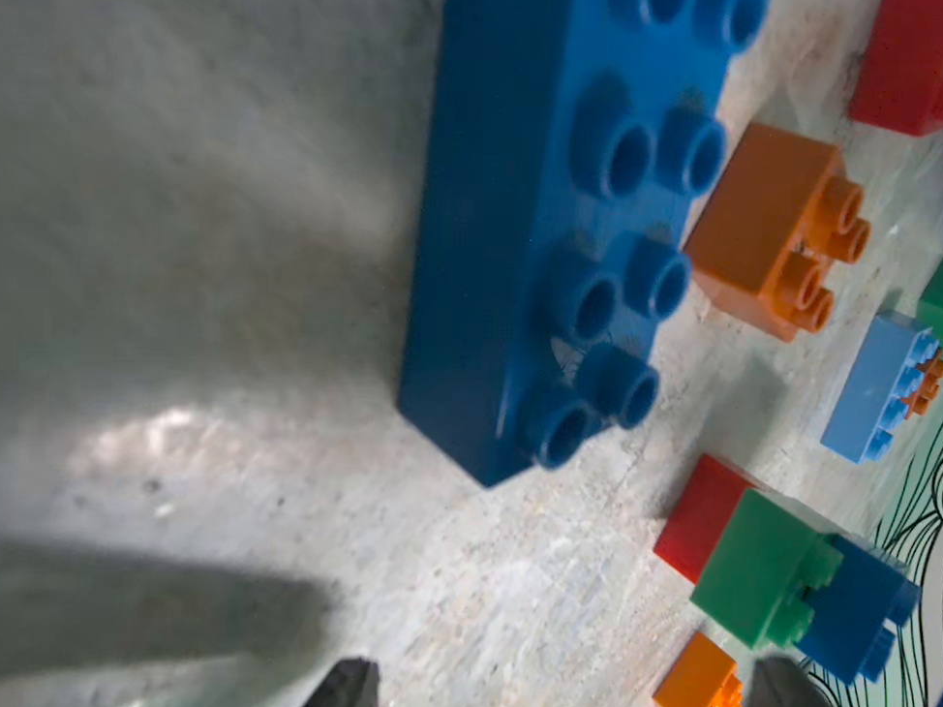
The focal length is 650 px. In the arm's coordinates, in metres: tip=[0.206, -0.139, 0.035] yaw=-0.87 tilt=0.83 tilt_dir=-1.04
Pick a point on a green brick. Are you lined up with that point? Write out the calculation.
Green brick: pixel (773, 560)
Going straight down, the gripper lands at: (436, 555)
Offset right in the image ≈ 0.077 m
Offset up in the image ≈ -0.049 m
Image right, in the arm's axes = (cos(yaw), sin(yaw)) = (cos(-0.87), sin(-0.87)) = (0.645, -0.764)
Image up, in the arm's axes = (-sin(yaw), cos(yaw)) = (0.764, 0.645)
Move = offset right × image right + offset up × image up = 0.077 × (0.645, -0.764) + (-0.049) × (0.764, 0.645) = (0.012, -0.090) m
New position = tip + move = (0.206, -0.139) + (0.012, -0.090) = (0.218, -0.229) m
Distance to move = √(0.012² + (-0.090)²) = 0.091 m
Lined up (within 0.02 m)? 0.091 ≥ 0.02, so no
